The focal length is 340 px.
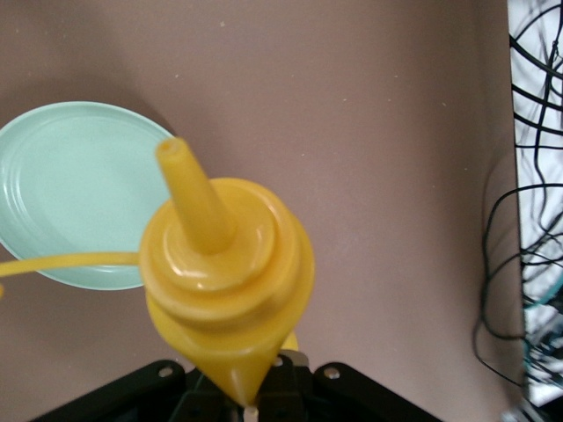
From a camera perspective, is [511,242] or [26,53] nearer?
[26,53]

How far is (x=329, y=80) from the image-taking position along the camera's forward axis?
34.8cm

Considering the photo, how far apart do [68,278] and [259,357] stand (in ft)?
1.096

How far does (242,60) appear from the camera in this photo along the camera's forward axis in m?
0.321

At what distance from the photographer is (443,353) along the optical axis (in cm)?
62.0

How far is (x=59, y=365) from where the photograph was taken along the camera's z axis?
43.6cm

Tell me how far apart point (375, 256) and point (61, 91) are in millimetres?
404

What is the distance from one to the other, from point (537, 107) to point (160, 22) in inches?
17.40

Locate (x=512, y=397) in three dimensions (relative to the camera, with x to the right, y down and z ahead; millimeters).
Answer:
(521, 423, 768)

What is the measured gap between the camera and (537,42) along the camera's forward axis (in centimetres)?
38.0

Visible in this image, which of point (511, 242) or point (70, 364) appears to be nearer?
point (70, 364)

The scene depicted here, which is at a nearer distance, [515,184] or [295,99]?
[295,99]

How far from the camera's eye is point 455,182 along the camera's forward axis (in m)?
0.444

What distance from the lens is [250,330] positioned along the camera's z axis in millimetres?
96

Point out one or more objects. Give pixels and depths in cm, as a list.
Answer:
- yellow squeeze bottle (224,264): 8.6 cm
- mint-green plate (70,193): 33.4 cm

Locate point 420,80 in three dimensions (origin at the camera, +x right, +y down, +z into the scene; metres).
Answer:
(0.149, -0.144, 0.369)

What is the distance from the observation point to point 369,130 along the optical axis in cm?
38.3

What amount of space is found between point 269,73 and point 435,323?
489mm
